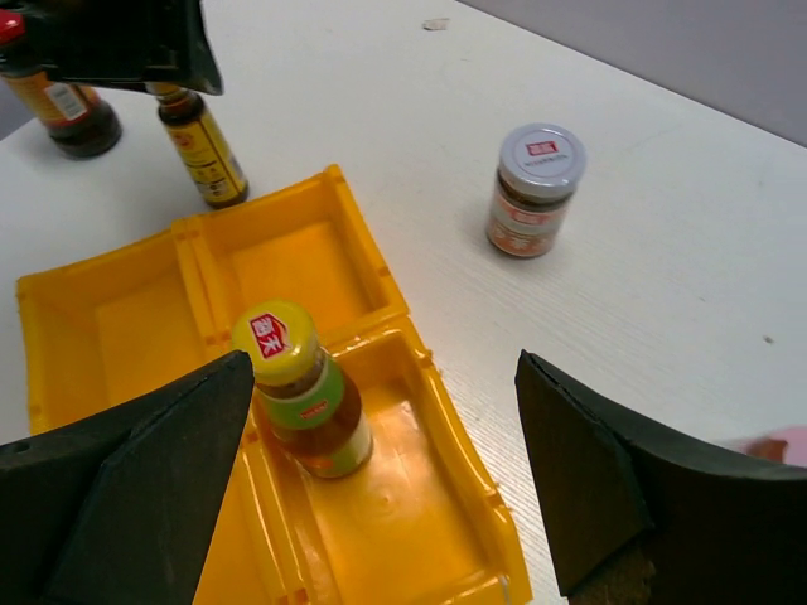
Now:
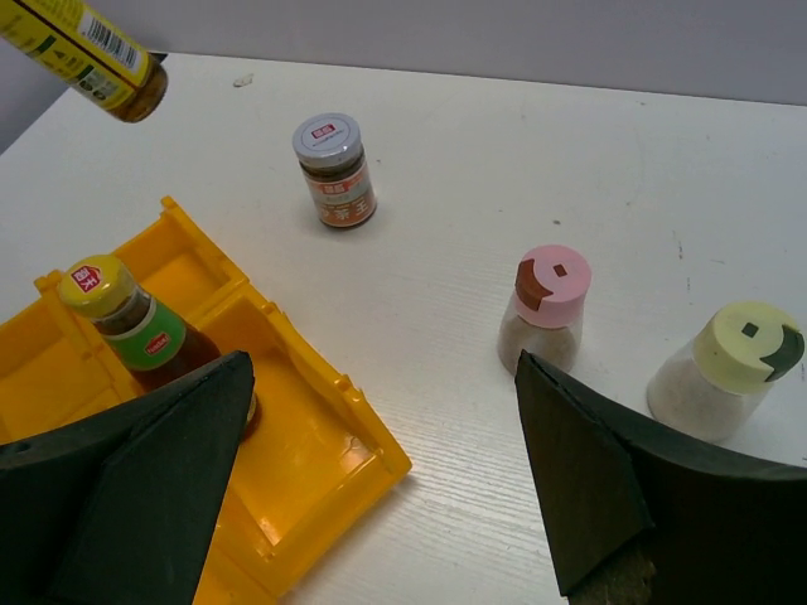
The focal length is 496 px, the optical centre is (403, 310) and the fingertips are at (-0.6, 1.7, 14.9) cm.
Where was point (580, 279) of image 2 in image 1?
out of view
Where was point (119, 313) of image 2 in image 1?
[291, 381]
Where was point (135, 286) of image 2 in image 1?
[318, 351]
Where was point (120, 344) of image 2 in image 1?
[277, 406]
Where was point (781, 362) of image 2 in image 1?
out of view
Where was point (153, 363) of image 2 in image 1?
[301, 425]
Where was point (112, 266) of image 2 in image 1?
[302, 329]
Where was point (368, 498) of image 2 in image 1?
out of view
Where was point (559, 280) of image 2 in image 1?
out of view
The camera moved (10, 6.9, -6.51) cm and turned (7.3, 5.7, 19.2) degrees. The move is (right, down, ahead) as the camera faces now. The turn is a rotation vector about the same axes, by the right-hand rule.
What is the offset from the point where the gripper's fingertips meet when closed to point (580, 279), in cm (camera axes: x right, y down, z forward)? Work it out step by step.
Match in image 1: out of view, so can't triangulate
Depth by eye ≈ 31.4 cm
Right of the camera = (x - centre x) × depth / focal length = (580 - 403) × 31.4 / 496 = 11.2 cm
Down from the camera = (y - centre y) × depth / focal length = (279 - 310) × 31.4 / 496 = -2.0 cm
From the fingertips = (right, down, depth) - fingertips = (11.2, -2.0, 31.4) - (-0.6, 1.7, 14.9) = (11.8, -3.7, 16.5) cm
Would the fingertips close on that exact spot? no
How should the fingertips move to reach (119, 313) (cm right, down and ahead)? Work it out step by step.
Match in image 1: (291, 381)
Lens distortion: small
Corrected for the turn = (291, 381) rotated by (-7.3, -5.7, -19.2) degrees = (277, 492)
Disparity in y = 492 - 313 = 179 px
Pixels from centre = 492 - 310 = 182 px
Depth = (focal length × move down - pixels from centre × move ahead) / disparity = (496 × 6.9 - 182 × (-6.51)) / 179 = (3422.4 - (-1184.82)) / 179 = 4607.22 / 179 = 25.7 cm
Right of the camera ≈ -14.9 cm
Down from the camera ≈ 0.2 cm
From the fingertips = (right, down, depth) - fingertips = (-14.9, 0.2, 25.7) - (-0.6, 1.7, 14.9) = (-14.3, -1.5, 10.8) cm
Would the fingertips close on that exact spot? no
